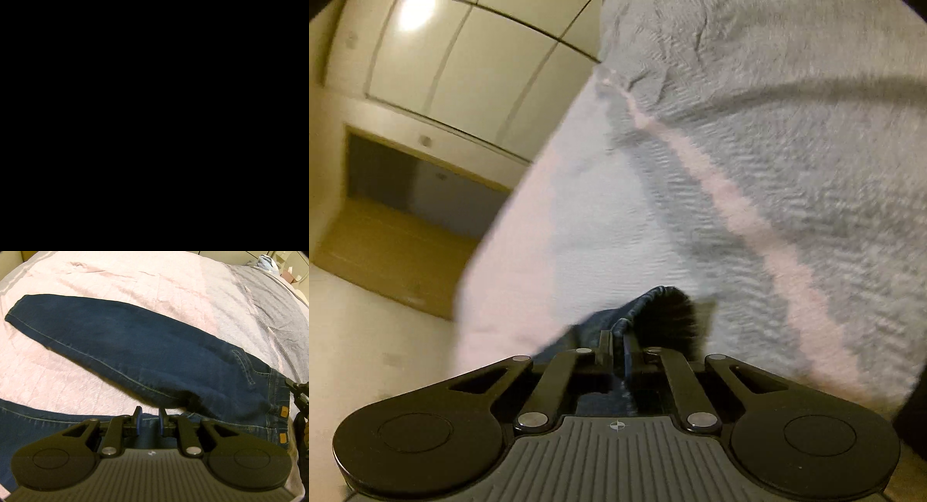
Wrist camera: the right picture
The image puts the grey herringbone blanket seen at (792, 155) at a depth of 0.161 m.
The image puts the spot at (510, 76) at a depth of 1.521 m.
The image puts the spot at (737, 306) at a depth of 0.173 m.
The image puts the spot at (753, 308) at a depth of 0.162 m.
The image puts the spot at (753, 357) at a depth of 0.148 m.
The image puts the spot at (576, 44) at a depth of 1.426 m.
